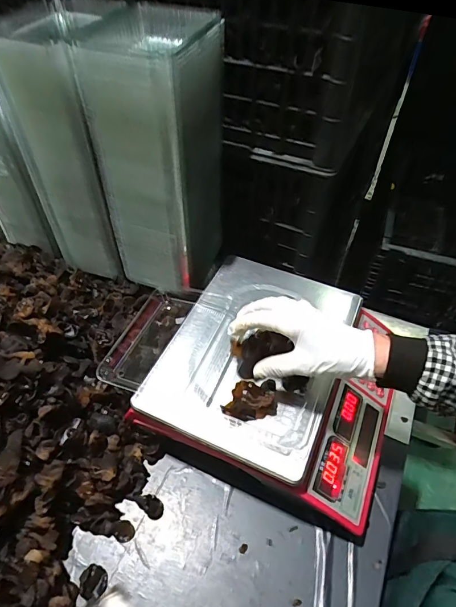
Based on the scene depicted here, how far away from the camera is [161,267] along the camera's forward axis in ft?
2.065

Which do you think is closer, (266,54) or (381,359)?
(381,359)

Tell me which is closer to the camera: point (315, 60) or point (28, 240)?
point (315, 60)

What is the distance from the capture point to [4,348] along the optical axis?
0.489 m

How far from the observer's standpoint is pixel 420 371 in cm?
38.1

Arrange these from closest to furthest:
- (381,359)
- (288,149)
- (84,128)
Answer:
(381,359), (84,128), (288,149)

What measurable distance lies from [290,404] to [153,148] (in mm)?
350

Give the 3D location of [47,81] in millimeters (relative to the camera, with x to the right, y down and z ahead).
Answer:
(-215, -264, 463)

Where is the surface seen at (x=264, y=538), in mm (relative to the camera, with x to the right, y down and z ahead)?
(44, 287, 460)

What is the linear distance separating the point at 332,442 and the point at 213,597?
0.720 ft

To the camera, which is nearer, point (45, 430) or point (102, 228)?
point (45, 430)

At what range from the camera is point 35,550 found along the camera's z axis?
40.5cm

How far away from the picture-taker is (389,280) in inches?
28.23

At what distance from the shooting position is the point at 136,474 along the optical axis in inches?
19.39

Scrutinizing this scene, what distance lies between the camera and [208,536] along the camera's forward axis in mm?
459

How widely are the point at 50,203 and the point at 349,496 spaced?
1.975 feet

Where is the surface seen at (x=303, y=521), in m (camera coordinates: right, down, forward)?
(0.093, 0.272, 0.471)

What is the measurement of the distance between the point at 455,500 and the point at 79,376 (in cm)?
123.0

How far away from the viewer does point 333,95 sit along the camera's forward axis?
516 millimetres

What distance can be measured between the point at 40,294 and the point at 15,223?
199 mm

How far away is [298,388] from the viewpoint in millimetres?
471

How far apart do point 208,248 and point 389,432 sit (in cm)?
43.3

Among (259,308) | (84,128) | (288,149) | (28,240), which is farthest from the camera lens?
(28,240)
